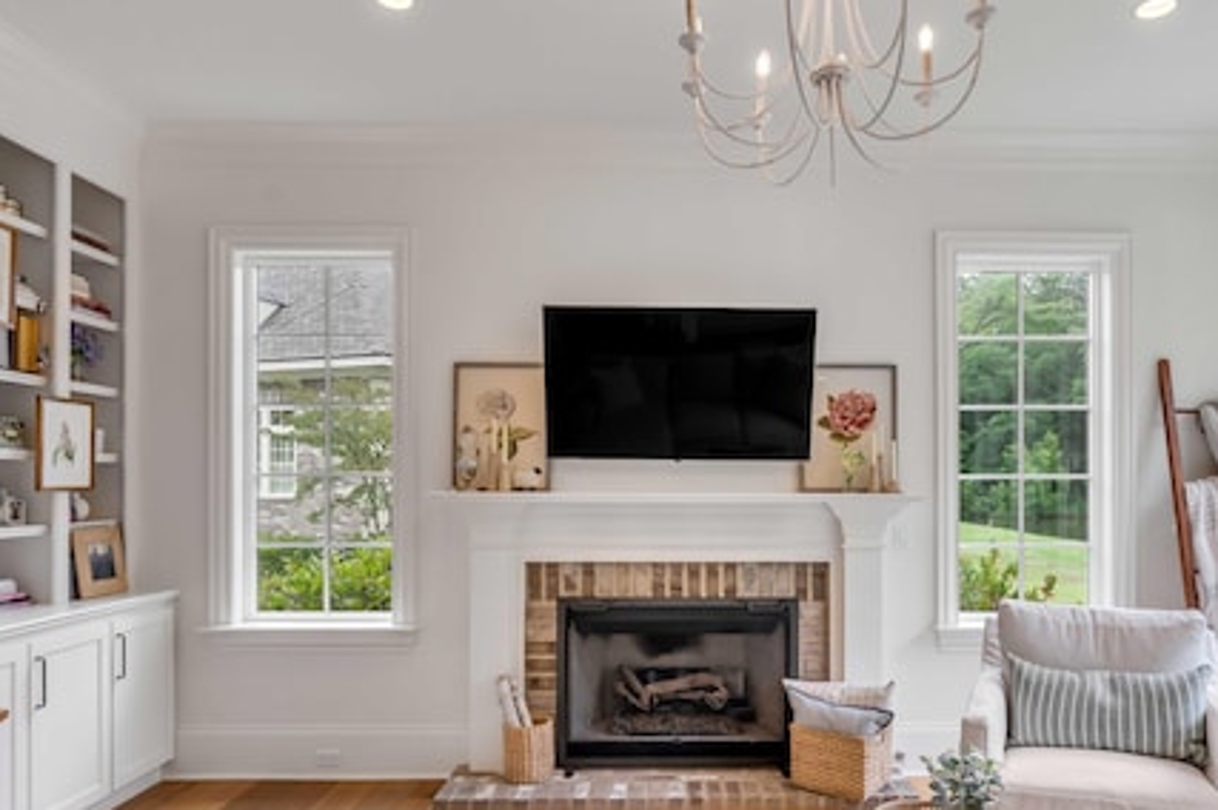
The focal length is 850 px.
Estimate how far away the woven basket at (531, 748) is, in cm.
340.0
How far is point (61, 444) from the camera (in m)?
3.164
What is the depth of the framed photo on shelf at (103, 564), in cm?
339.3
